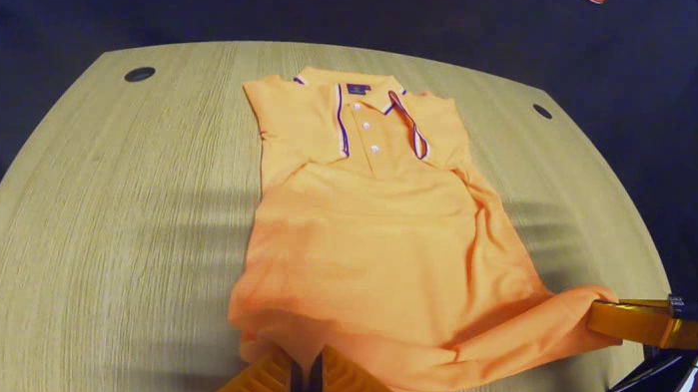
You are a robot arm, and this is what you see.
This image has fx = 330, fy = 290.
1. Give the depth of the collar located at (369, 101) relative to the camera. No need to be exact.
0.47 m
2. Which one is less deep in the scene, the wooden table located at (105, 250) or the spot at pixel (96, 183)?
the wooden table located at (105, 250)
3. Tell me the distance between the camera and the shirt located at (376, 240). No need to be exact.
0.30 m
